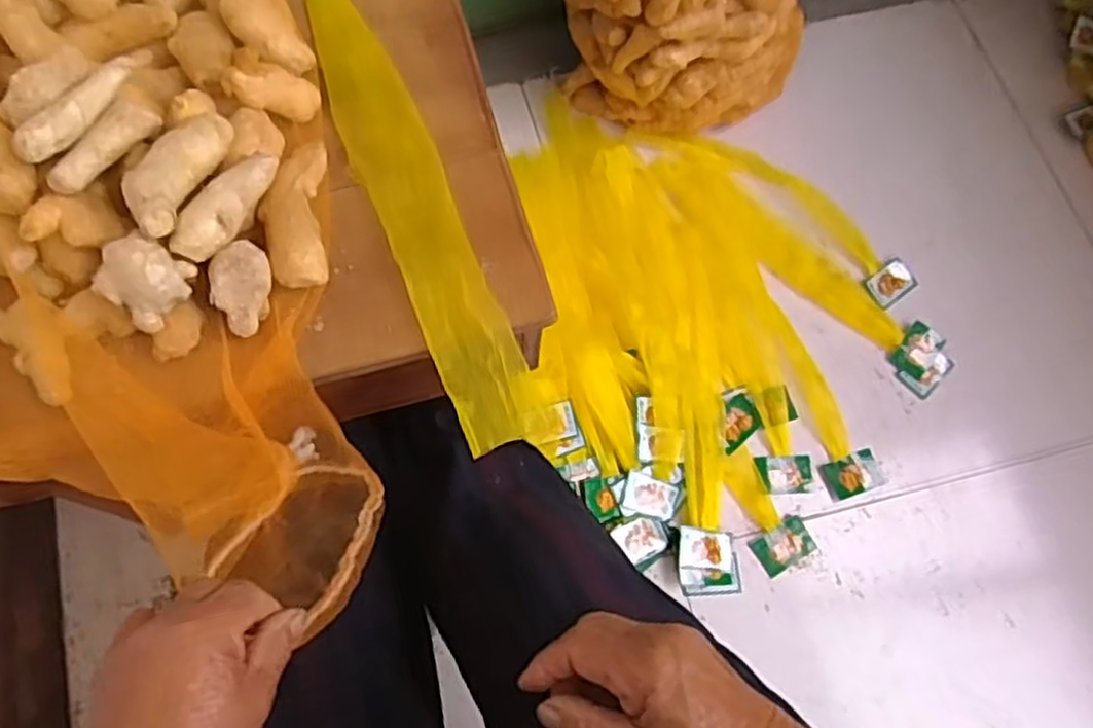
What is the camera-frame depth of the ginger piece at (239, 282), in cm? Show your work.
Opposite edges: (241, 239), (241, 338)
True span across the view ~ 5.6 cm
Span in the image = 338 - 239 = 99 px
Focal length ~ 780 px
Depth = focal length * true span / span in the image = 780 * 5.6 / 99 = 44.1 cm
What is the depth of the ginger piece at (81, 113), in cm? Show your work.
Opposite edges: (16, 153), (151, 54)
True span across the view ~ 9.1 cm
Span in the image = sqrt((151 - 16)**2 + (153 - 54)**2) = 167 px
Depth = focal length * true span / span in the image = 780 * 9.1 / 167 = 42.5 cm
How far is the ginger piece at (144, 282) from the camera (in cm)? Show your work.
Opposite edges: (105, 244), (176, 306)
True span across the view ~ 5.1 cm
Span in the image = sqrt((176 - 105)**2 + (306 - 244)**2) = 94 px
Depth = focal length * true span / span in the image = 780 * 5.1 / 94 = 42.3 cm
